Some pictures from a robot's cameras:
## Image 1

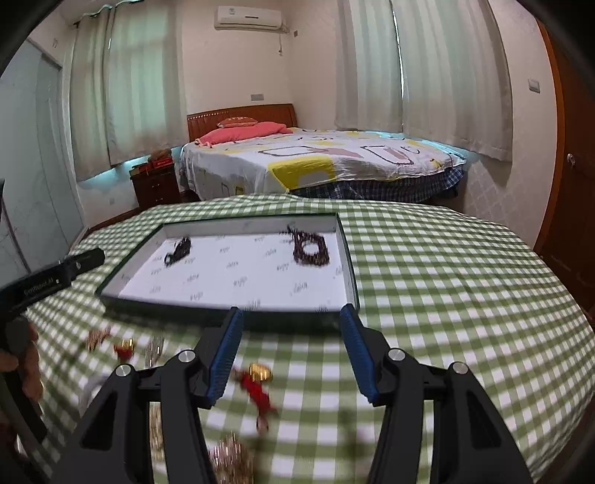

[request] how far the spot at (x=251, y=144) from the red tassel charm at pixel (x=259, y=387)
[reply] Approximately 1595 millimeters.
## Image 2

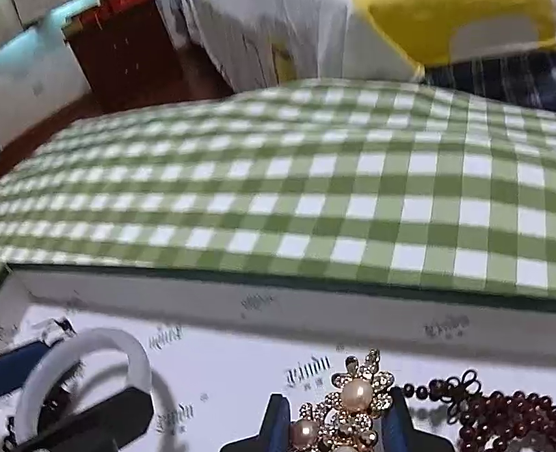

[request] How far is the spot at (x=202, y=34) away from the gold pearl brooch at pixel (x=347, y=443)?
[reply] I'd say 1560 millimeters.
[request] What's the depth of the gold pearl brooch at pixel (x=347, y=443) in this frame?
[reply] About 107 millimeters.
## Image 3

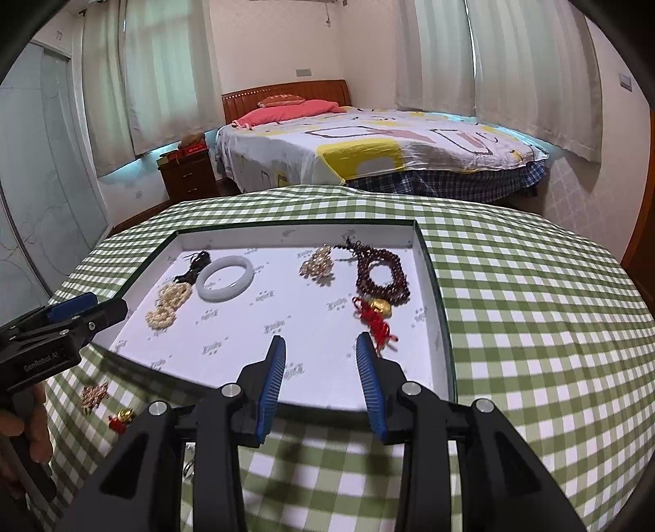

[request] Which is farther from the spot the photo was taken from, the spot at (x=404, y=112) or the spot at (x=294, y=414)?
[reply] The farther one is the spot at (x=404, y=112).
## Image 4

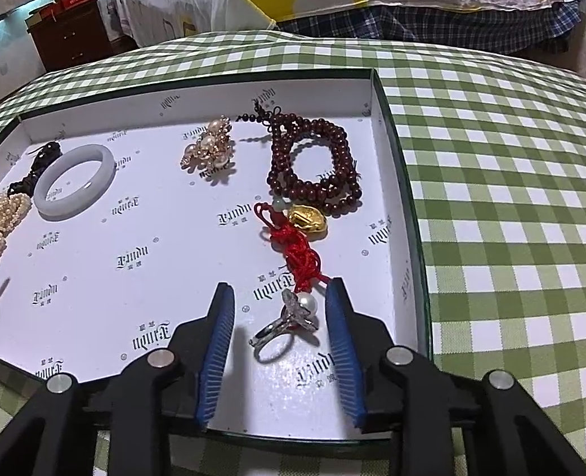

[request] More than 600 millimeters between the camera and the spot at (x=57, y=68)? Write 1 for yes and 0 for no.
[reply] 1
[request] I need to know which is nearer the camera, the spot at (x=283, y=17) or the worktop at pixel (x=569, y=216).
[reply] The worktop at pixel (x=569, y=216) is in front.
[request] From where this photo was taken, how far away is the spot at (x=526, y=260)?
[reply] About 147 millimeters.
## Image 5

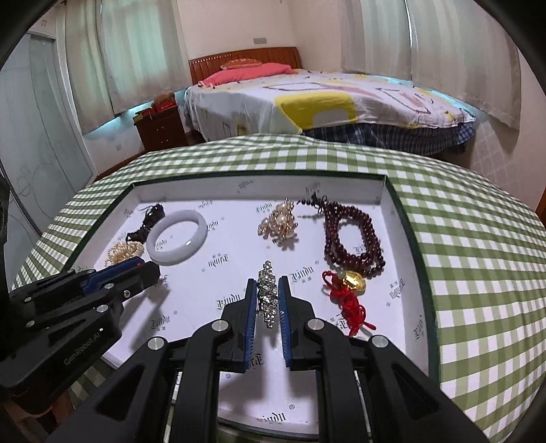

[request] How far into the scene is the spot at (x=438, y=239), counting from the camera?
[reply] The depth is 158 millimeters.
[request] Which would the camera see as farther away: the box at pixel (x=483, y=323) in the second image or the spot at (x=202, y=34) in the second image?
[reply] That would be the spot at (x=202, y=34) in the second image.
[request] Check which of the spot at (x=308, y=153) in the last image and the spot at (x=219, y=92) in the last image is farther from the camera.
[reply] The spot at (x=219, y=92) in the last image is the more distant one.
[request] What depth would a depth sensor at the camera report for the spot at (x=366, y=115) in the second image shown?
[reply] The spot at (x=366, y=115) in the second image shown sits about 296 millimeters away.
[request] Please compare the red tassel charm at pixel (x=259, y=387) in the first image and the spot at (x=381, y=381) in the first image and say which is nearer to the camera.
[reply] The spot at (x=381, y=381) in the first image is closest.
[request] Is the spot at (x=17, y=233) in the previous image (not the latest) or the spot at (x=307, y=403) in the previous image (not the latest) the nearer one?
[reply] The spot at (x=307, y=403) in the previous image (not the latest) is the nearer one.
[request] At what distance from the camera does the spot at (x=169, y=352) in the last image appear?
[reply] Its depth is about 63 millimeters.
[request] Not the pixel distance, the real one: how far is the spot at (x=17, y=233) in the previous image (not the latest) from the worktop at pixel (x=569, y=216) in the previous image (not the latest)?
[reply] I'd say 364 millimeters.
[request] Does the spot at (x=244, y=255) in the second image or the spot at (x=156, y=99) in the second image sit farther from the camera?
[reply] The spot at (x=156, y=99) in the second image is further away.
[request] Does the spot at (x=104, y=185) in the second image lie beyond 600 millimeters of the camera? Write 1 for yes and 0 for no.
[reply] 0
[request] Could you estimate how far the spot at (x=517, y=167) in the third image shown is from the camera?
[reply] It's 776 millimeters away.
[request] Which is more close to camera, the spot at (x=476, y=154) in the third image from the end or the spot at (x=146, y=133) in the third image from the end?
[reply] The spot at (x=476, y=154) in the third image from the end, it seems.
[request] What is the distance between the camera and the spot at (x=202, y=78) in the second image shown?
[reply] 1891 millimeters or so.
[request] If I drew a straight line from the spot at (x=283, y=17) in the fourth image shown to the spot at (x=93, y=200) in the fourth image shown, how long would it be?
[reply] The distance is about 390 millimeters.
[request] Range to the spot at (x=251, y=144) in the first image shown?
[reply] 1460 millimeters or so.
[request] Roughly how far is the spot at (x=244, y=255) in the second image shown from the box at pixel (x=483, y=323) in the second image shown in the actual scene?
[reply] approx 126 millimeters
